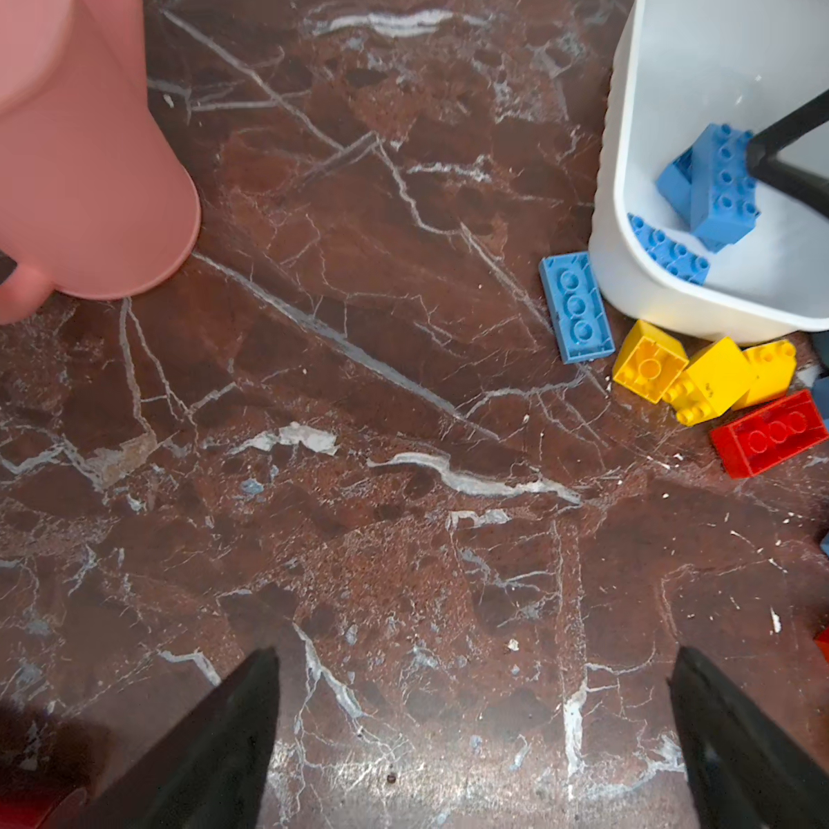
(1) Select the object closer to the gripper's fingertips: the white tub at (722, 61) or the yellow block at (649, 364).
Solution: The yellow block.
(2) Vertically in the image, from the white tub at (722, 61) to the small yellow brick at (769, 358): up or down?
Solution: Down.
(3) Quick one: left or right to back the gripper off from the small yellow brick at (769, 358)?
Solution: Left.
